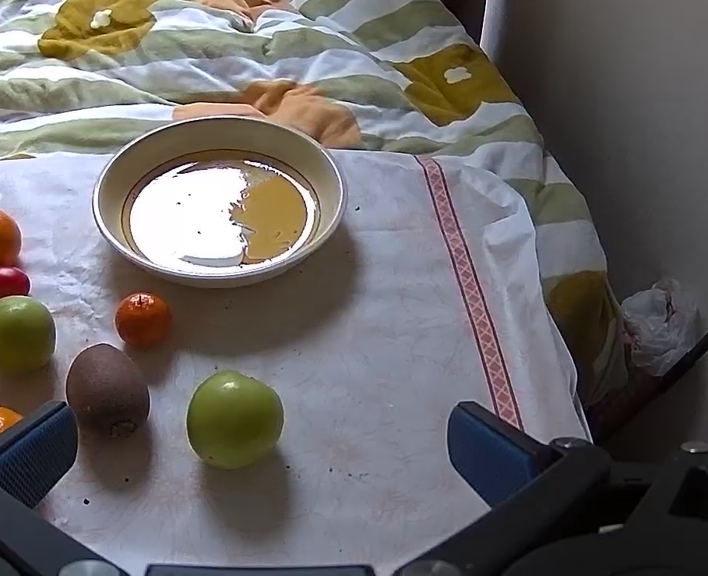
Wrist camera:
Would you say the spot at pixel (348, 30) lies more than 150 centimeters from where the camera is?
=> no
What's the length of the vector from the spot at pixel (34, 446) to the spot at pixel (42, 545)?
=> 4.7 centimeters
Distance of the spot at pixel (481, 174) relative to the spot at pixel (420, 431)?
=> 26.3 centimeters
